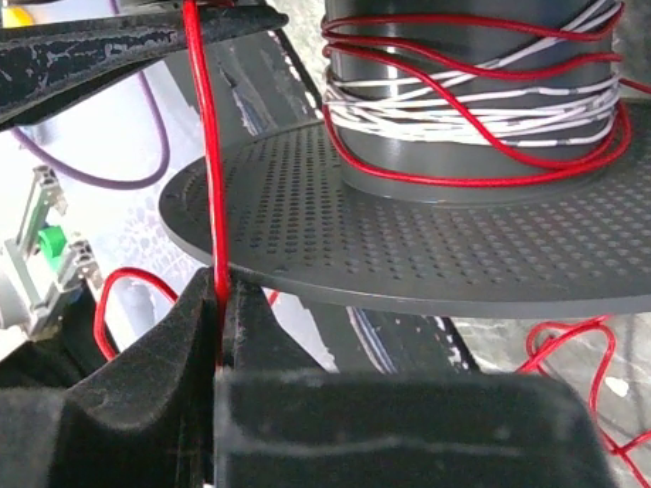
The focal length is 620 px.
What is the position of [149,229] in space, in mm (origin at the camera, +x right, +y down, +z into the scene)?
(-185, -16, 630)

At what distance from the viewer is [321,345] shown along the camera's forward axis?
1.543ft

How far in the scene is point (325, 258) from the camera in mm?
142

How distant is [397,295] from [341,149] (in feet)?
0.239

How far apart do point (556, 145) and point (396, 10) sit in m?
0.053

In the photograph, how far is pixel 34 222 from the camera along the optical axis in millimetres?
898

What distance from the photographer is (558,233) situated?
14.3 centimetres

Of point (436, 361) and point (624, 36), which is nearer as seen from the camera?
point (624, 36)

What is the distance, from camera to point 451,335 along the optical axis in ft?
1.246

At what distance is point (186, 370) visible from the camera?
83 millimetres

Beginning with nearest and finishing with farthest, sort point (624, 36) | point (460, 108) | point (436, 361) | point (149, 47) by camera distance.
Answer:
point (149, 47)
point (460, 108)
point (624, 36)
point (436, 361)

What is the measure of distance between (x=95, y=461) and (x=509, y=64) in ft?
0.462

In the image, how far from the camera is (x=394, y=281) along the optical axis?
130mm

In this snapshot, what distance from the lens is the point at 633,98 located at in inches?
9.67

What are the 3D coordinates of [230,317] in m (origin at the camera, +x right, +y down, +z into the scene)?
(-0.017, 0.013, 0.107)

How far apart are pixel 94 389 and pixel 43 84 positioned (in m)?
0.060

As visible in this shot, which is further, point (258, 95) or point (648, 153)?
point (258, 95)
